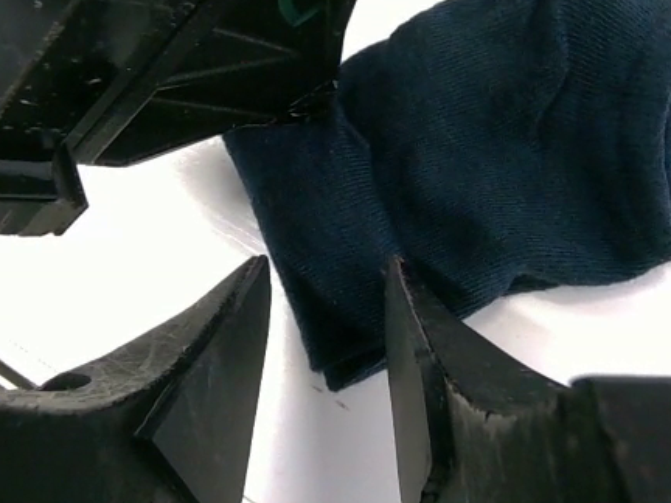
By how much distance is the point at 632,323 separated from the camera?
0.165 meters

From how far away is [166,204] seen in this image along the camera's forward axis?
18.0 cm

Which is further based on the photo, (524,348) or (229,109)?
(524,348)

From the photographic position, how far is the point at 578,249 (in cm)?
15.7

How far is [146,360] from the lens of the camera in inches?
3.50

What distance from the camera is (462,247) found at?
0.156 meters

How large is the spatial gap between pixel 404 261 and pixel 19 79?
9.8 centimetres

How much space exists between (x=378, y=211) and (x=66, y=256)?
0.093m

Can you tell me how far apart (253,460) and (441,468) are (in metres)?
0.111

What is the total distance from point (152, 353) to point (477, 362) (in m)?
0.047

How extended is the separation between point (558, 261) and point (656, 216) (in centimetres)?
2.6

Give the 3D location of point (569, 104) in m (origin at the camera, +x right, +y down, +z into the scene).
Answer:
(0.063, -0.039, 0.159)

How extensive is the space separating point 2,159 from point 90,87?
14 millimetres

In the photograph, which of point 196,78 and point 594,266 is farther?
point 594,266

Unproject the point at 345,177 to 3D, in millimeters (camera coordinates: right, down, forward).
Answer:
(3, -19, 156)

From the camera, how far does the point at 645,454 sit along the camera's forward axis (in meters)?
0.032

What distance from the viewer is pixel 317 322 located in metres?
0.154

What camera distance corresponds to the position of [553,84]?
6.25 inches

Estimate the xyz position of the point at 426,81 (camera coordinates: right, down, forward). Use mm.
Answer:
(25, -46, 162)

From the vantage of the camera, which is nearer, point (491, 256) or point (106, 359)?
point (106, 359)

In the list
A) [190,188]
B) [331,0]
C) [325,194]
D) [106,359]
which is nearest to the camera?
[106,359]

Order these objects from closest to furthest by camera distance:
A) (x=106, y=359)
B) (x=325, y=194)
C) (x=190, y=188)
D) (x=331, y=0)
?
1. (x=106, y=359)
2. (x=331, y=0)
3. (x=325, y=194)
4. (x=190, y=188)

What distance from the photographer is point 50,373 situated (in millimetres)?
176
